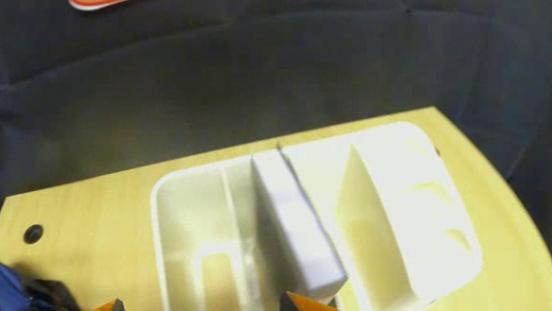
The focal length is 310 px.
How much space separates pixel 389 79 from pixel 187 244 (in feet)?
1.607

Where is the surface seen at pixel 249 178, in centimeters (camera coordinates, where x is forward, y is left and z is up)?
(34.9, 3.0, -3.0)

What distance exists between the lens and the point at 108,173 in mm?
539

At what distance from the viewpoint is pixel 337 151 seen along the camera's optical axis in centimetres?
36.6

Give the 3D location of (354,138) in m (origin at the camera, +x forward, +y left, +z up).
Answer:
(0.362, -0.097, 0.024)

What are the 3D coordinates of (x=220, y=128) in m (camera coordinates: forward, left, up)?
(0.539, 0.099, 0.057)

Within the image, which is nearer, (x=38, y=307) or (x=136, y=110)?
(x=38, y=307)

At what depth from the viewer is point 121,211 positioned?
1.633 feet

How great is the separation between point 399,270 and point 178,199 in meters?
0.275

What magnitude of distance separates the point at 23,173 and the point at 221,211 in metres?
0.435

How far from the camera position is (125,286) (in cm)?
38.5

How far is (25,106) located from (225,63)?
0.316m

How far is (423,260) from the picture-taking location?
0.929ft

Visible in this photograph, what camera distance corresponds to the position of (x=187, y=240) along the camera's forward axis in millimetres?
390

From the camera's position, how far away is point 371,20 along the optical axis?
40.7cm

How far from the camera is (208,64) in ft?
1.321

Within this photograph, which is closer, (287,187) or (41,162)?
(287,187)

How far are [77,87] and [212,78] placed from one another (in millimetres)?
200

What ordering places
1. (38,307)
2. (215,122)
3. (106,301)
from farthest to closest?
(215,122)
(106,301)
(38,307)

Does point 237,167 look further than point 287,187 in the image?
Yes

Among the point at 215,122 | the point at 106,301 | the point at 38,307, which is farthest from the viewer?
the point at 215,122

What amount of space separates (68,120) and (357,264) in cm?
51.5

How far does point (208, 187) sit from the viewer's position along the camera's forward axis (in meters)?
0.344
